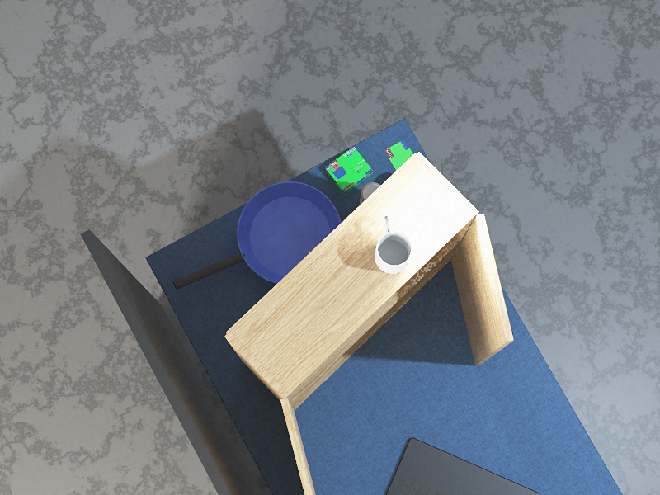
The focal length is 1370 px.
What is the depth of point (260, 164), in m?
3.954
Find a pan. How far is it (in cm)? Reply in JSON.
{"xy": [276, 231], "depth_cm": 315.8}
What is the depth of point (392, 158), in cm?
319.1
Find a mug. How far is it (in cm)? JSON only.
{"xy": [393, 250], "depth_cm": 259.0}
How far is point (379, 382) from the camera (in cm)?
310.5
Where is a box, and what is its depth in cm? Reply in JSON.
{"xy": [348, 170], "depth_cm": 315.8}
